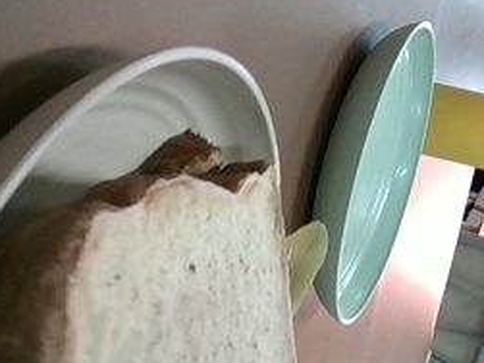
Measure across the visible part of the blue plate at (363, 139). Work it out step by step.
True span ≈ 17.2 cm
Opposite edges: (327, 308), (410, 26)
Apparent span = √((410 − 327)² + (308 − 26)²) = 294 px
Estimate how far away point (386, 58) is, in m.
0.423
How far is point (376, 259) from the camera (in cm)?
56.2
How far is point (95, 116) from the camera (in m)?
0.200
